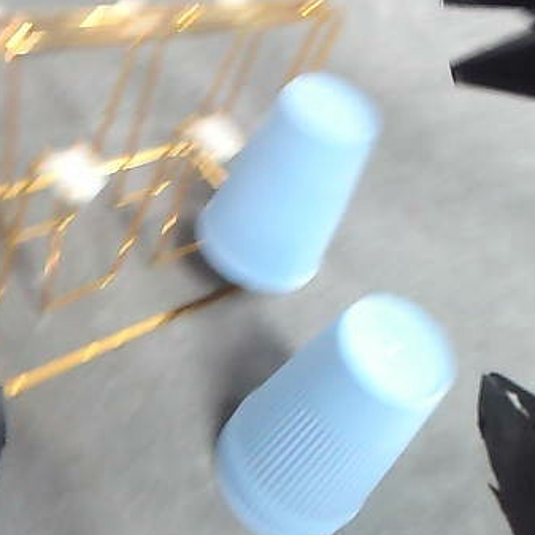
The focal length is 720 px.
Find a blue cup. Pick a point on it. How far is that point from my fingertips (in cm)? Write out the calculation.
Where the fingertips would meet: at (249, 399), depth ≈ 12.3 cm
Blue cup: at (307, 446), depth ≈ 32.0 cm
Ahead = object depth − fingertip depth = 32.0 − 12.3 = 19.7 cm
Right of the fingertips ≈ 2.7 cm
Down from the fingertips ≈ 6.8 cm
Distance = √(ahead² + right² + down²) = √(19.7² + 2.7² + 6.8²) = 21.0 cm
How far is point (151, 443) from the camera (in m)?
0.395
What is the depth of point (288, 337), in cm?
48.0
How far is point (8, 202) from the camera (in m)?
0.462
